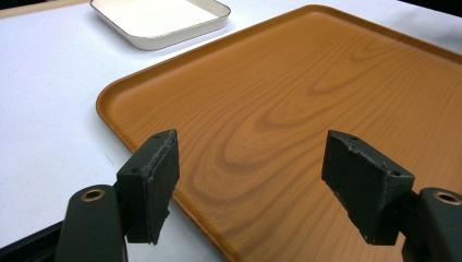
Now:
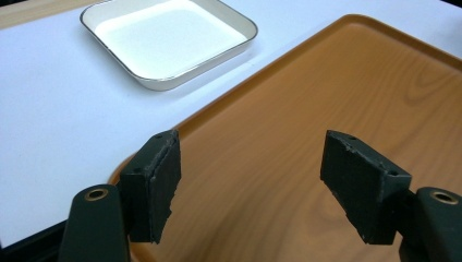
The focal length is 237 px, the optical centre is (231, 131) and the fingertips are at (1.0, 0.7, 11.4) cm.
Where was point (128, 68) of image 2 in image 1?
[122, 30]
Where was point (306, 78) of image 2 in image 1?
[268, 44]
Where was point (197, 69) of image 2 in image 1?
[180, 33]
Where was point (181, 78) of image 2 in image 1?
[166, 39]
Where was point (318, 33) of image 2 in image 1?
[282, 15]
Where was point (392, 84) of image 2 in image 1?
[342, 49]
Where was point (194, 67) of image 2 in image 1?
[177, 31]
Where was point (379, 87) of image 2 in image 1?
[330, 51]
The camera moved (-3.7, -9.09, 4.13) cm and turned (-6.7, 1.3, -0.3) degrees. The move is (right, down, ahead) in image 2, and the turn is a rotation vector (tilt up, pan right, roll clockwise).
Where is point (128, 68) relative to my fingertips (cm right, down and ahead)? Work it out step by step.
Match in image 1: (122, 30)
Lens distortion: small
Corrected for the turn = (122, 30) rotated by (6.7, -1.3, 0.3) degrees = (109, -7)
Shift in y = -7 - 68 = -75 px
Pixels from centre = -7 - 131 = -138 px
Depth = (focal length * move down - pixels from centre * move ahead) / shift = (237 * (-9.09) - (-138) * 4.13) / (-75) = (-2154.33 - (-569.94)) / (-75) = -1584.39 / (-75) = 21.1 cm
Right of the camera = (x - centre x) * depth / focal length = (128 - 231) * 21.1 / 237 = -9.2 cm
Down from the camera = (y - centre y) * depth / focal length = (68 - 131) * 21.1 / 237 = -5.6 cm
Offset = (right, down, depth) - fingertips = (-9.2, -5.6, 21.1) - (1.0, 0.7, 11.4) = (-10.2, -6.3, 9.7) cm
Between the fingers? no
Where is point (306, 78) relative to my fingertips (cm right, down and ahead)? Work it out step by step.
Match in image 1: (268, 44)
Lens distortion: small
Corrected for the turn = (268, 44) rotated by (6.7, -1.3, 0.3) degrees = (265, 12)
Shift in y = 12 - 78 = -66 px
Pixels from centre = 12 - 131 = -119 px
Depth = (focal length * move down - pixels from centre * move ahead) / shift = (237 * (-9.09) - (-119) * 4.13) / (-66) = (-2154.33 - (-491.47)) / (-66) = -1662.86 / (-66) = 25.2 cm
Right of the camera = (x - centre x) * depth / focal length = (306 - 231) * 25.2 / 237 = 8.0 cm
Down from the camera = (y - centre y) * depth / focal length = (78 - 131) * 25.2 / 237 = -5.6 cm
Offset = (right, down, depth) - fingertips = (8.0, -5.6, 25.2) - (1.0, 0.7, 11.4) = (7.0, -6.3, 13.8) cm
Between the fingers? no
